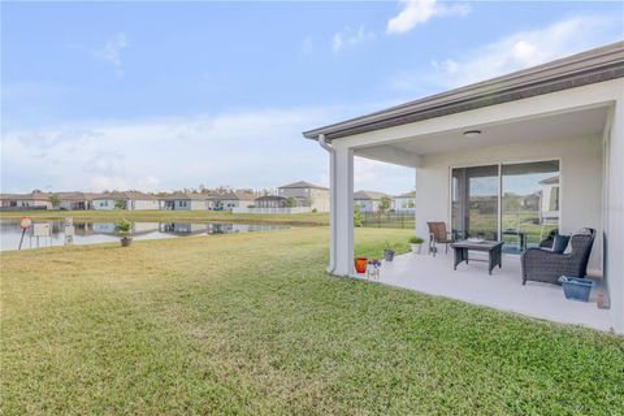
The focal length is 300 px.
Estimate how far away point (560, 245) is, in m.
4.922
